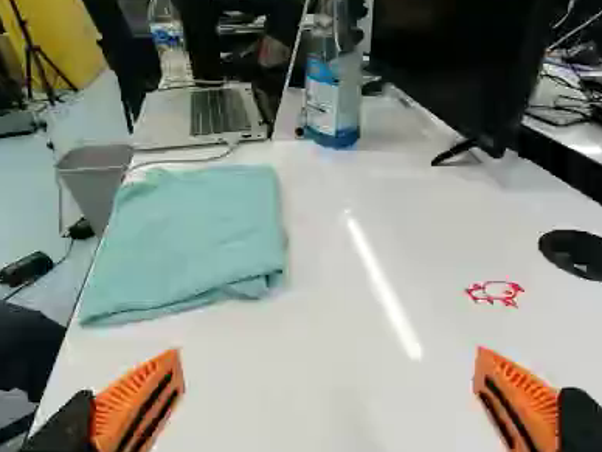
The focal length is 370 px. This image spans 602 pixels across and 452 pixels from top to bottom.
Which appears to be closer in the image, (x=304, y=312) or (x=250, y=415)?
(x=250, y=415)

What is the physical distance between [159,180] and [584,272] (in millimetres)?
503

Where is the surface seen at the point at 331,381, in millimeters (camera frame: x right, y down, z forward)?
(21, 110, 249)

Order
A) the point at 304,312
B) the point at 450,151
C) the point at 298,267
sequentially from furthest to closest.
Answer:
1. the point at 450,151
2. the point at 298,267
3. the point at 304,312

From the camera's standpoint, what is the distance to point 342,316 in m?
0.31

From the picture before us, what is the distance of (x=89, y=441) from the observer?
110 millimetres

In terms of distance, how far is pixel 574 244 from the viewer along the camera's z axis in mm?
380

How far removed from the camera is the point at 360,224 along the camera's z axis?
1.406ft

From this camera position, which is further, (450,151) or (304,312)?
(450,151)

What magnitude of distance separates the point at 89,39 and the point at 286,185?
454.6 centimetres

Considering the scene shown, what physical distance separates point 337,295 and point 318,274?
0.117 feet

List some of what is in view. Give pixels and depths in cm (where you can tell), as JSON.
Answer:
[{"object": "laptop", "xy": [204, 117], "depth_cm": 73.1}, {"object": "round black cable cover", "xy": [585, 253]}, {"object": "spray bottle", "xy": [335, 59], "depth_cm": 57.0}, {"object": "green towel", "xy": [191, 241], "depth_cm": 39.5}, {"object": "monitor", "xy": [469, 13], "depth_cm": 51.1}, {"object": "small red drawing", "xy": [495, 295], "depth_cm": 32.0}]

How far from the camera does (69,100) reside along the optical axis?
386.9 centimetres

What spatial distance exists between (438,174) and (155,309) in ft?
1.36

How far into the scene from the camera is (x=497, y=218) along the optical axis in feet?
1.42

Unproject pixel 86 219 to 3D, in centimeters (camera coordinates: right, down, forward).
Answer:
(-101.9, -2.1, 184.2)

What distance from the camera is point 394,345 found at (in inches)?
10.79

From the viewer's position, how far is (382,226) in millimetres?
424
